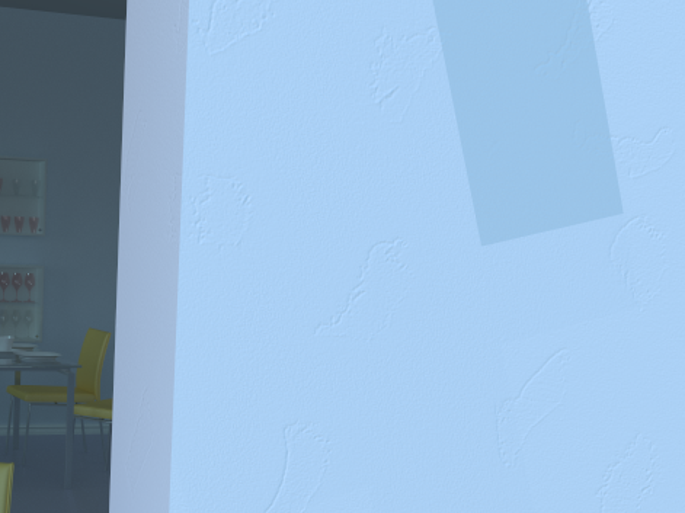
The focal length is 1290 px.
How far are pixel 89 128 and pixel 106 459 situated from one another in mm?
2196

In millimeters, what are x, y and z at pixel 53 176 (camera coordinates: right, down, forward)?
(-1714, -478, 7583)

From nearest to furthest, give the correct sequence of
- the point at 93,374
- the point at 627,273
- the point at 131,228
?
the point at 131,228 < the point at 627,273 < the point at 93,374

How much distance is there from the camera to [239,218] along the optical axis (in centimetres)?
124

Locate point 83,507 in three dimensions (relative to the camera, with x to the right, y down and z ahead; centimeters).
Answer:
(-114, 111, 555)

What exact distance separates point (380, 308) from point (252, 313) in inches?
5.5

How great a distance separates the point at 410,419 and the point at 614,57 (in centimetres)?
45

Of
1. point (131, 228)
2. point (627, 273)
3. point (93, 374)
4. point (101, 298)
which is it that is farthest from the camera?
point (101, 298)

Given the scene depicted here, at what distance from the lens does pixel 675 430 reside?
1.49 metres

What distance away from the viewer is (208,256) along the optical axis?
123cm

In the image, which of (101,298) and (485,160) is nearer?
(485,160)

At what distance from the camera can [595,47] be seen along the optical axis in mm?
1422

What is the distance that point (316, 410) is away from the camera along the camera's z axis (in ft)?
4.22

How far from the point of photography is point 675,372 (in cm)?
148

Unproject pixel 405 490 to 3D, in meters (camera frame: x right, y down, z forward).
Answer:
(0.06, 0.24, 1.33)

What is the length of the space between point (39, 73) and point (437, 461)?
659 cm

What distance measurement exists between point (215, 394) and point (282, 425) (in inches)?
3.1

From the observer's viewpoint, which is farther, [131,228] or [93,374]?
[93,374]

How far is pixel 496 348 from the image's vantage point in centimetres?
138

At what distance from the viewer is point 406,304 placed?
1.33m

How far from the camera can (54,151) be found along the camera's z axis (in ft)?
24.9

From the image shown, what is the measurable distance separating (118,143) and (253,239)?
666 centimetres

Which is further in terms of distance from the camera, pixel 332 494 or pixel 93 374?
pixel 93 374
